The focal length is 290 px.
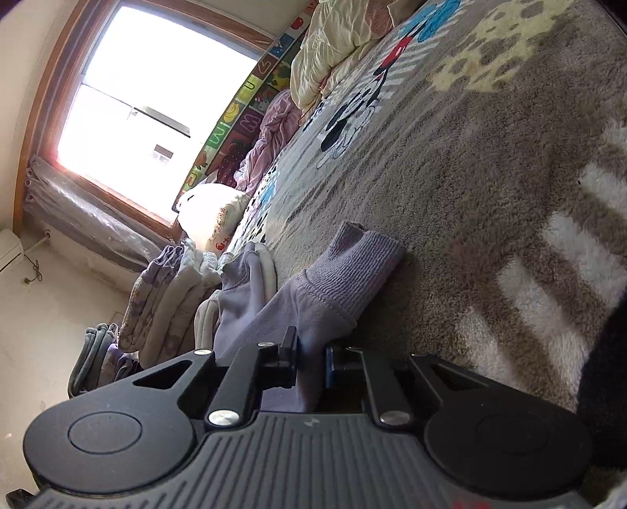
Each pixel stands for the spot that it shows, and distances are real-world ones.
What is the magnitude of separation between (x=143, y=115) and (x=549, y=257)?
221.2cm

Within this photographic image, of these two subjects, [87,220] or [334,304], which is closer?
[334,304]

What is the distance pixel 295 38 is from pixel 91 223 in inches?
74.76

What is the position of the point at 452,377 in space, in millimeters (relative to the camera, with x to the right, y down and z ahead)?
(40, 31, 71)

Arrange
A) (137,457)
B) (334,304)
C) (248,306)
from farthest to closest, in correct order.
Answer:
(248,306)
(334,304)
(137,457)

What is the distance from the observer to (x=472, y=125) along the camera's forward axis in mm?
133

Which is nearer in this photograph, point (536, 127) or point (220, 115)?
point (536, 127)

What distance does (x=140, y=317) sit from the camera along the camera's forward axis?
549 millimetres

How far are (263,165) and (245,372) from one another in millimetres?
1336

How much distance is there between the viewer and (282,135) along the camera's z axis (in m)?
1.26

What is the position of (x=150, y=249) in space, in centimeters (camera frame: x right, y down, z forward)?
(-115.2, -11.8, 190.4)

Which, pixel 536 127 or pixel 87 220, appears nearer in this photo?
pixel 536 127

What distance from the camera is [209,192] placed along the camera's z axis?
50.87 inches

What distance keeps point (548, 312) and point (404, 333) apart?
0.06m

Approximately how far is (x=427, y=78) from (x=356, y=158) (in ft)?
0.37

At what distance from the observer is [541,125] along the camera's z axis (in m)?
0.09

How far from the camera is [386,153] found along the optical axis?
0.729 ft

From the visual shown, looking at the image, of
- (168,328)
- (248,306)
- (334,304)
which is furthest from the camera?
(168,328)

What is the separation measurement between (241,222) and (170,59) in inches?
55.40

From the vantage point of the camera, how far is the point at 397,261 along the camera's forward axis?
0.430ft

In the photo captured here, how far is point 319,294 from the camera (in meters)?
0.13

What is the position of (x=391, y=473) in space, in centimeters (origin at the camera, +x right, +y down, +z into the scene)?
(1.4, 3.6, 4.0)

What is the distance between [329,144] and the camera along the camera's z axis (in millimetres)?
432
